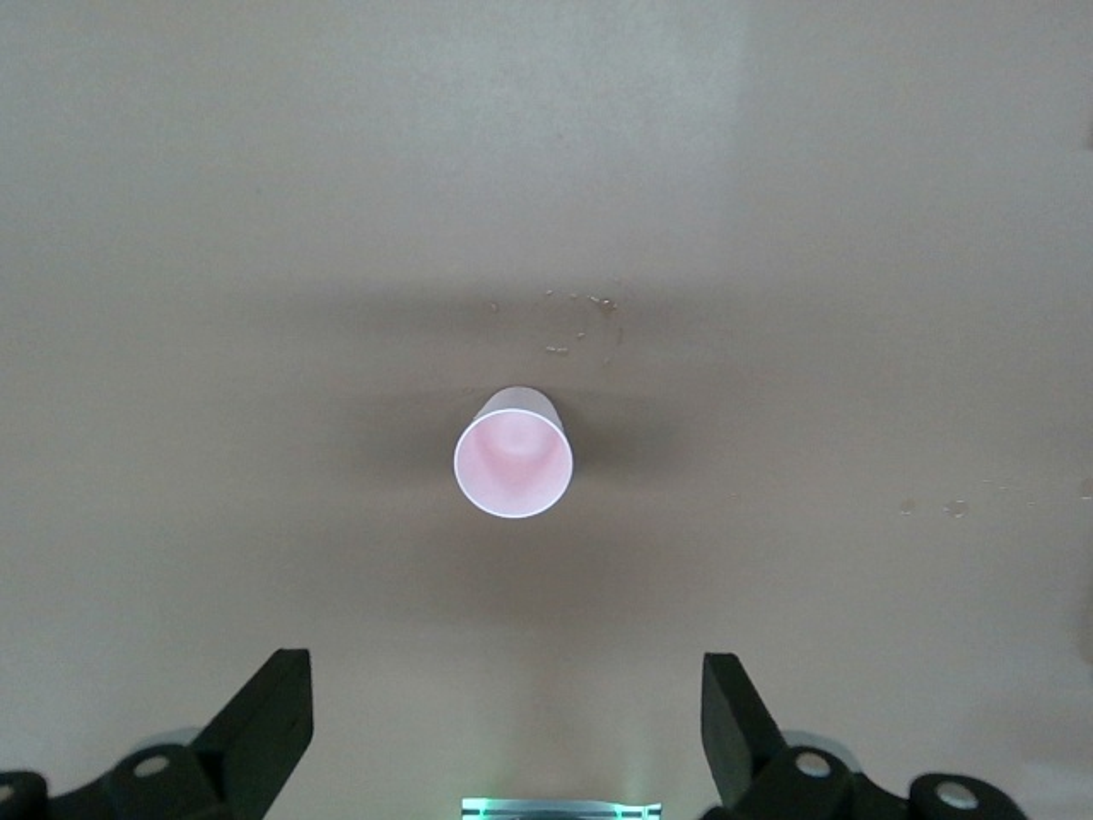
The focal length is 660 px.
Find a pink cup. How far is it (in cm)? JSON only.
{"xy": [514, 456], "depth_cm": 50.5}
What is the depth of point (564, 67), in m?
0.422
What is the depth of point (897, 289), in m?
0.474
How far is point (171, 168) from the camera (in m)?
0.442
